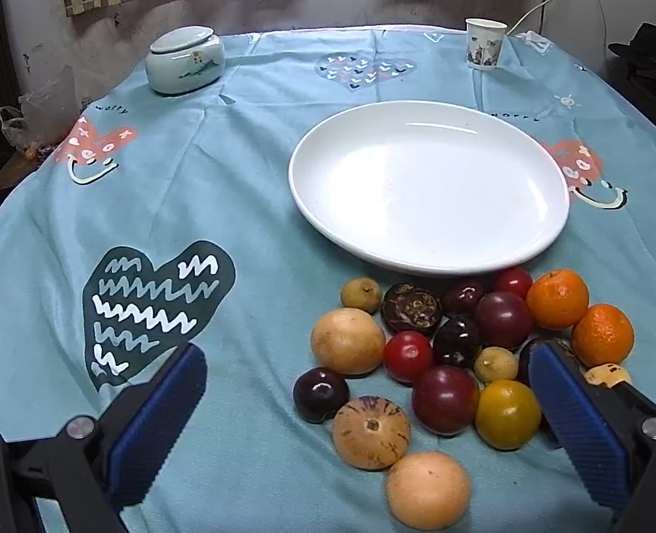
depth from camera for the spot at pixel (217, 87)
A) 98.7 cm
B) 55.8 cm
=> B
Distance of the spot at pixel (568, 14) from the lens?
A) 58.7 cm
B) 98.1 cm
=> B
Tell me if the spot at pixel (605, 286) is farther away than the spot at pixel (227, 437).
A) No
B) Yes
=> B
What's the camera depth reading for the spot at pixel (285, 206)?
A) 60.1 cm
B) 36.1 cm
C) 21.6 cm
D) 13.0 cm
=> B
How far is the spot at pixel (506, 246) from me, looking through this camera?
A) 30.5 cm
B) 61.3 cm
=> A
